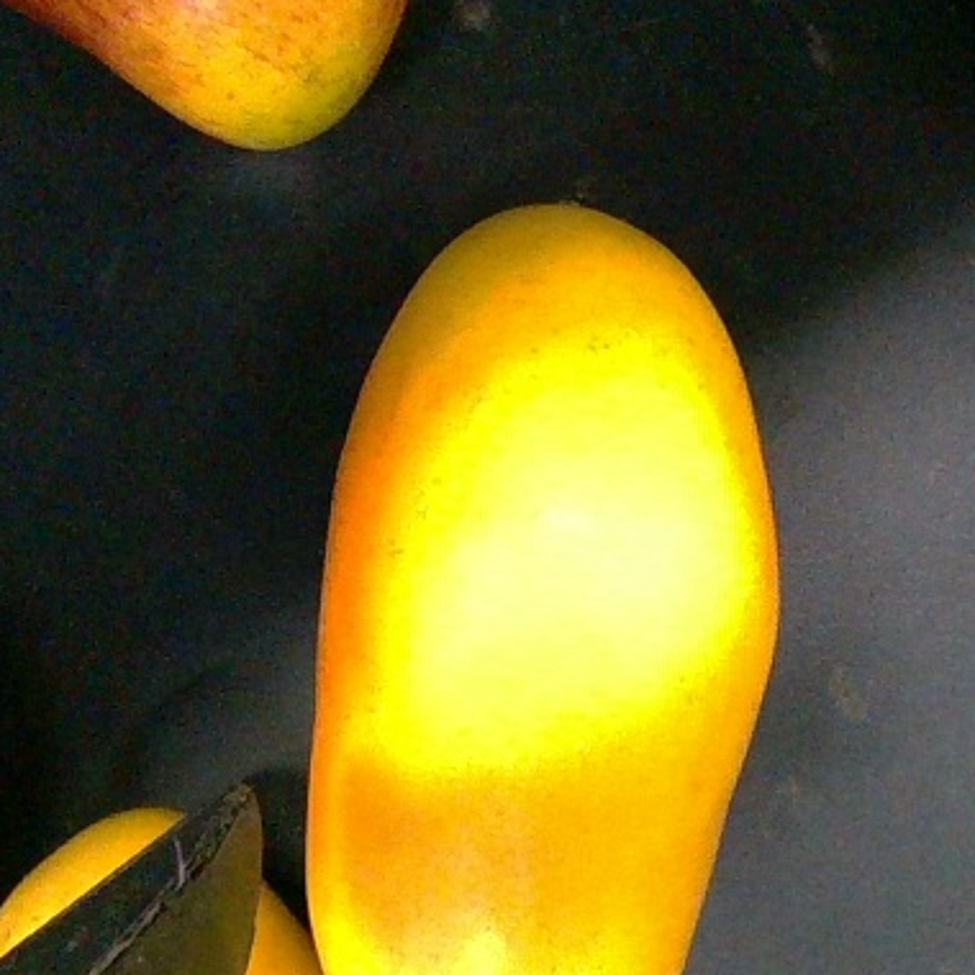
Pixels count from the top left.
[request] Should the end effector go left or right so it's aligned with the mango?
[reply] left
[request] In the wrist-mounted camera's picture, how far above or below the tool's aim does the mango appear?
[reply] up 0.3 in
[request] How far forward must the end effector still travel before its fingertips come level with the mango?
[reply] approx. 0.7 in
